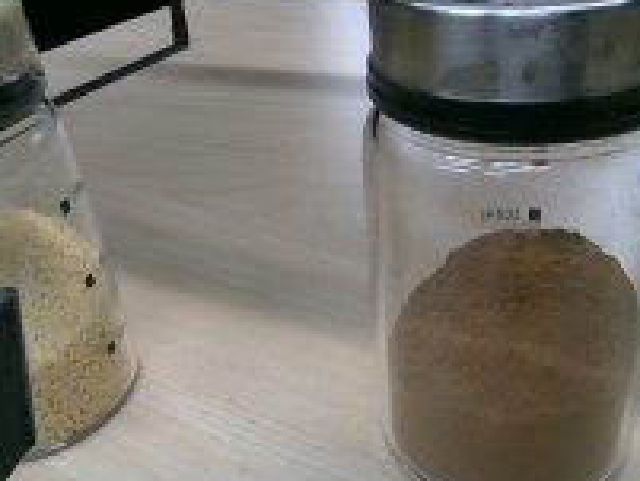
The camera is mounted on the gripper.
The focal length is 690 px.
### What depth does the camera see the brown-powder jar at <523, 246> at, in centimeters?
11.8 centimeters

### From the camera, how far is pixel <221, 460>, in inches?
6.8 inches

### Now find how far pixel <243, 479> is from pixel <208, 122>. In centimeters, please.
25.2 centimeters

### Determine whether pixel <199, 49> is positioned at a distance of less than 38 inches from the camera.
Yes

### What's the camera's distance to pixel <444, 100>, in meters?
0.111 meters

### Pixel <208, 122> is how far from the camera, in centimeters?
38.3 centimeters

